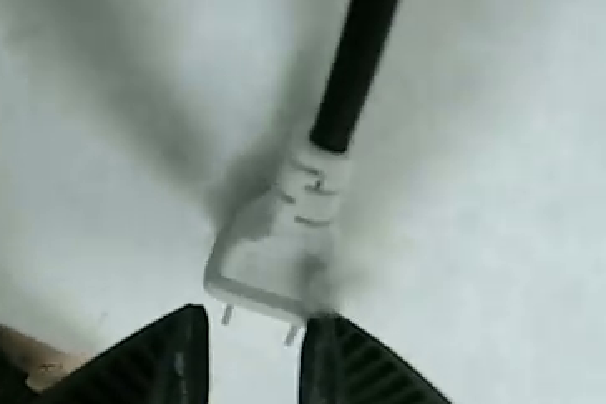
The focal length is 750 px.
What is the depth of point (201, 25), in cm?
9.8
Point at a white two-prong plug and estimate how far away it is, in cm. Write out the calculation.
Position in the image: (268, 268)
Opposite edges: (232, 219), (333, 254)
Apparent size = sqrt((333 - 232)^2 + (254 - 219)^2) = 107 px
Physical size: about 1.7 cm
Depth = focal length * physical size / apparent size = 750 * 1.7 / 107 = 11.9 cm
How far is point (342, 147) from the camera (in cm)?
10.2
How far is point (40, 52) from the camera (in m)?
0.111
